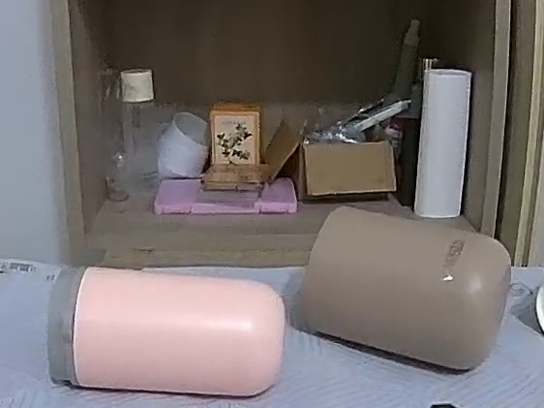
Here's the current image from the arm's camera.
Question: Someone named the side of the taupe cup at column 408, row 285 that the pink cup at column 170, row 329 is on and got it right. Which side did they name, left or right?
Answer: left

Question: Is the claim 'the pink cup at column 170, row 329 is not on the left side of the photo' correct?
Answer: no

